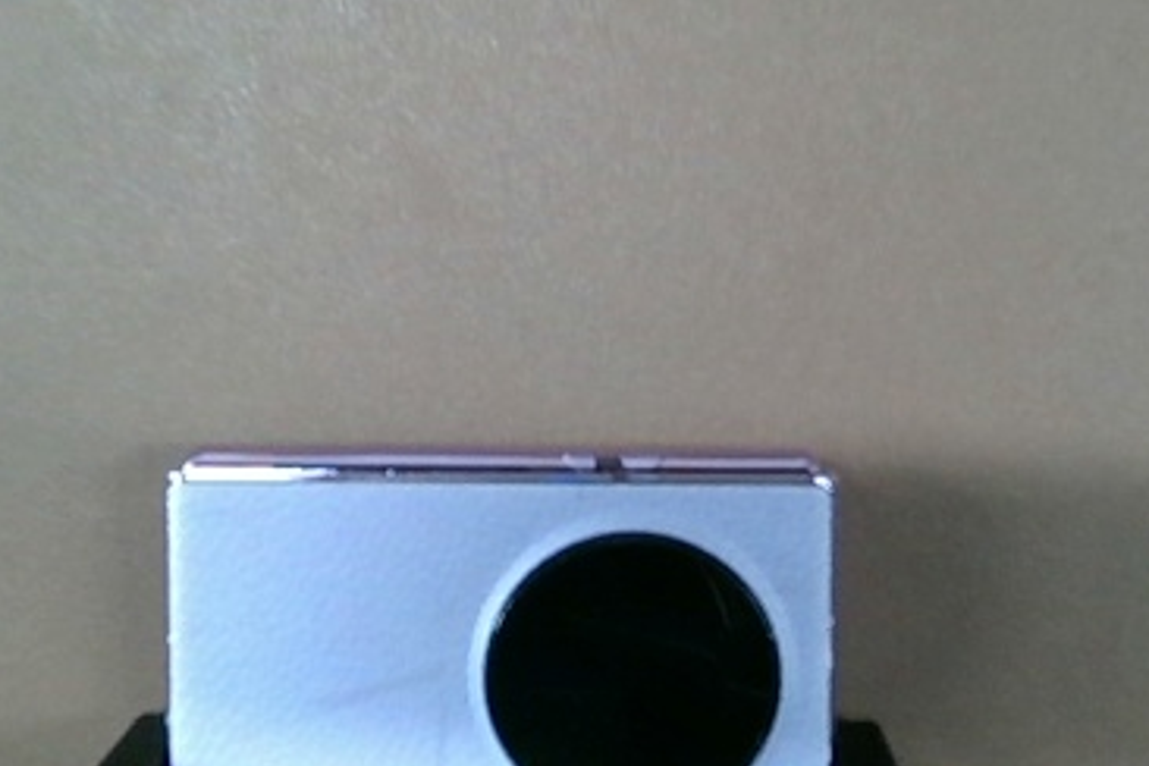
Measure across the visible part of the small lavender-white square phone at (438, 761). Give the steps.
Real size ~ 7.2 cm
Edge pixels: (174, 761), (827, 761)
Size in pixels = 827 - 174 = 653 px
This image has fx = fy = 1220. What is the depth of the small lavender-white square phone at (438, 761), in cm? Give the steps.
Distance = focal length * real size / size in pixels = 1220 * 7.2 / 653 = 13.5 cm
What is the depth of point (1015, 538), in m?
0.149
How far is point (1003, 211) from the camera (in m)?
0.149
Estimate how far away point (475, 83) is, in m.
0.149
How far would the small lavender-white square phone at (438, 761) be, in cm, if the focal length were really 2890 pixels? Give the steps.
Distance = focal length * real size / size in pixels = 2890 * 7.2 / 653 = 31.9 cm
